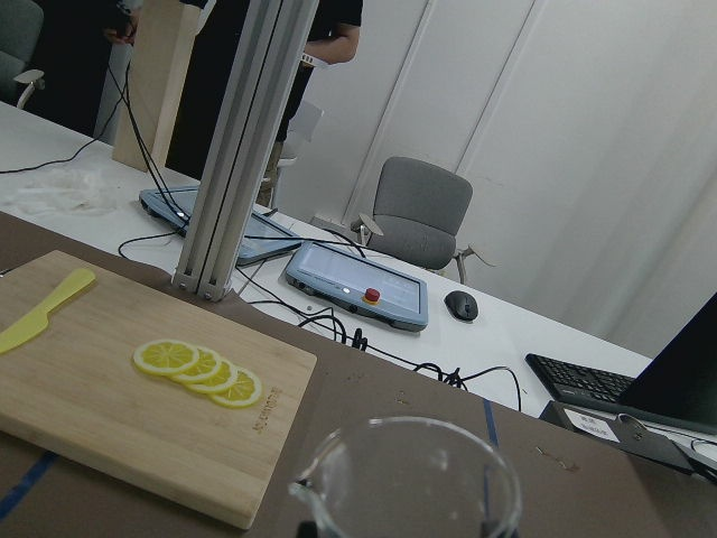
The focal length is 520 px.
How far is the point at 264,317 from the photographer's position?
658 millimetres

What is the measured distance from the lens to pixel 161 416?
1.439 ft

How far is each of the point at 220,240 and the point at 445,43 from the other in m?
1.990

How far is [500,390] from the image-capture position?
3.075 feet

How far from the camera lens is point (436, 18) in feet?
7.365

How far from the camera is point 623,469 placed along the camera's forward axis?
66.5cm

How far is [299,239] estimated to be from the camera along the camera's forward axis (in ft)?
3.739

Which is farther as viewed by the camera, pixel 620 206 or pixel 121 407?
pixel 620 206

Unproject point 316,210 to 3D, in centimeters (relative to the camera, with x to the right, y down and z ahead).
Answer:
(-22.0, -28.9, 262.1)

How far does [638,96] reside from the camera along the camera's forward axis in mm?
2303

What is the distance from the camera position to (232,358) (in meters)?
0.542

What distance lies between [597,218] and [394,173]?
3.596 feet

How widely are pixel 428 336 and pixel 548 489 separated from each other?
1.540 ft

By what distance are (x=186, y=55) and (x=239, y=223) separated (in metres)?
0.794

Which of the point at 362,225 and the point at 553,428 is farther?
the point at 362,225

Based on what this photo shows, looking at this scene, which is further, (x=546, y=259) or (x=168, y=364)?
(x=546, y=259)

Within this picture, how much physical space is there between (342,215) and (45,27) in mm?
1544

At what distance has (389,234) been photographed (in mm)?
2089

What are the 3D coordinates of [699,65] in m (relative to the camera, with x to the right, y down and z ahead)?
(1.471, -0.874, 2.231)

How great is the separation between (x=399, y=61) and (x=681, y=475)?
2035 millimetres

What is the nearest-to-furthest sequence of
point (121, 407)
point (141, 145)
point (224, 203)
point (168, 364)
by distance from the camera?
point (121, 407)
point (168, 364)
point (224, 203)
point (141, 145)

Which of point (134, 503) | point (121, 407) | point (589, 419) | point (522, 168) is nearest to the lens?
point (134, 503)

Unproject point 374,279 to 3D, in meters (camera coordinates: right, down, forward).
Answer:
(0.032, 0.027, 1.108)
